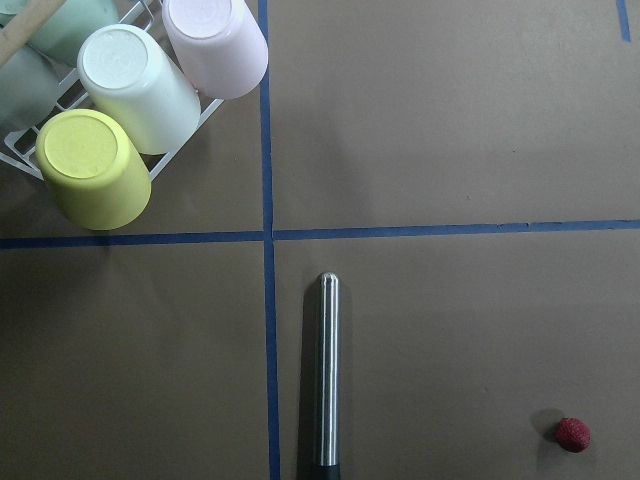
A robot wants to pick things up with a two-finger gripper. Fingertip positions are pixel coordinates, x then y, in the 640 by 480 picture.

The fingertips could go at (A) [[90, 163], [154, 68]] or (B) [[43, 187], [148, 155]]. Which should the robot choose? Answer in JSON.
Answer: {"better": "B", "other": "finger_hits_object"}

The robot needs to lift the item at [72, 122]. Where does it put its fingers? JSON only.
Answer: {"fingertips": [[49, 204], [121, 117]]}

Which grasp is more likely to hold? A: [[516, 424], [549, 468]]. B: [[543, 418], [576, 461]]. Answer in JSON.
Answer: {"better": "B", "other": "misses"}

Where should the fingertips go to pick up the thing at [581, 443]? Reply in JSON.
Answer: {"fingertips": [[545, 407], [590, 456]]}

